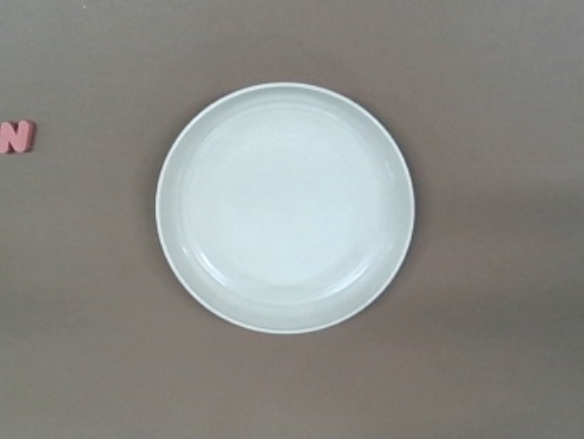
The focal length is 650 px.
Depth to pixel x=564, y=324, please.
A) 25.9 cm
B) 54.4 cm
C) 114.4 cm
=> B
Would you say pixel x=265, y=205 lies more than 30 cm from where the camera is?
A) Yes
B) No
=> A
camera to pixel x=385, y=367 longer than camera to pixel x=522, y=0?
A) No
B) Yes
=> B
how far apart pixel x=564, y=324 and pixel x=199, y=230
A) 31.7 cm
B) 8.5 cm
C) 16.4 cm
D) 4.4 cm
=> A
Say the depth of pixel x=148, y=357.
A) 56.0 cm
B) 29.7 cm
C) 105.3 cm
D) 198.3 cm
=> A
